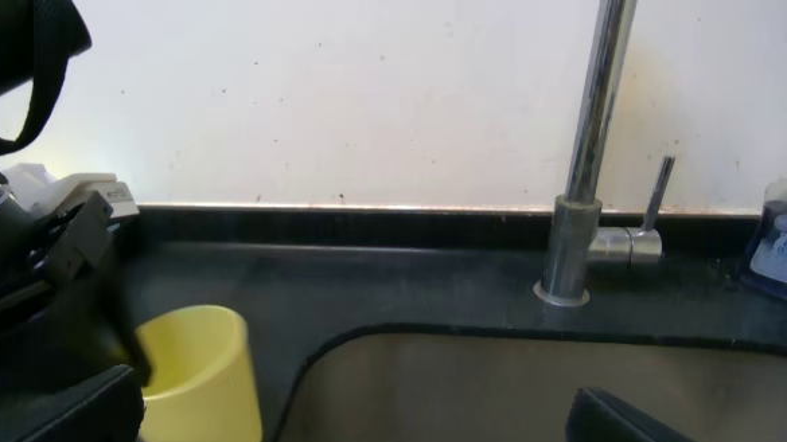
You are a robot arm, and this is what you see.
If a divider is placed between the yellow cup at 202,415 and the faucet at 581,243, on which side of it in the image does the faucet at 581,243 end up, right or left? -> Right.
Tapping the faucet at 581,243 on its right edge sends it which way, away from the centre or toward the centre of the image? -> Toward the centre.
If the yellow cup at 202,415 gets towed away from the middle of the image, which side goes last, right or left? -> Right.
